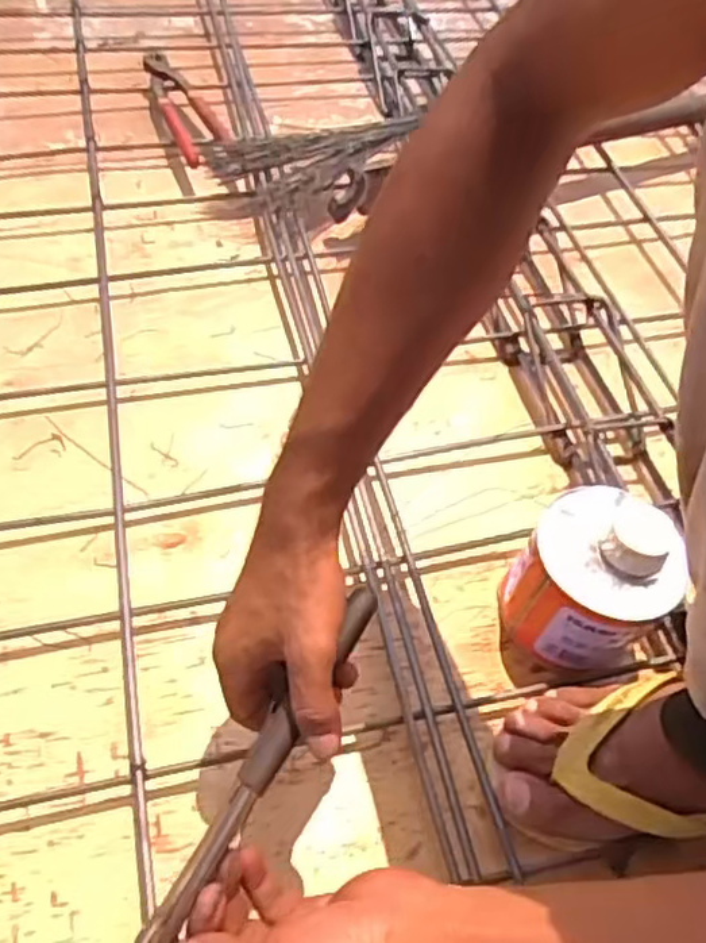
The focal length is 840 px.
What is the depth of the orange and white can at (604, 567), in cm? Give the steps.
Opposite edges: (499, 584), (689, 584)
Real span ≈ 12.9 cm
Span in pixels = 689 - 499 = 190 px
Distance = focal length * real span / span in pixels = 840 * 12.9 / 190 = 57.0 cm
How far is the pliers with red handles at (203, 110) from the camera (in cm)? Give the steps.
Opposite edges: (146, 53), (218, 144)
Real span ≈ 13.2 cm
Span in pixels = sqrt((218 - 146)^2 + (144 - 53)^2) = 116 px
Distance = focal length * real span / span in pixels = 840 * 13.2 / 116 = 95.6 cm
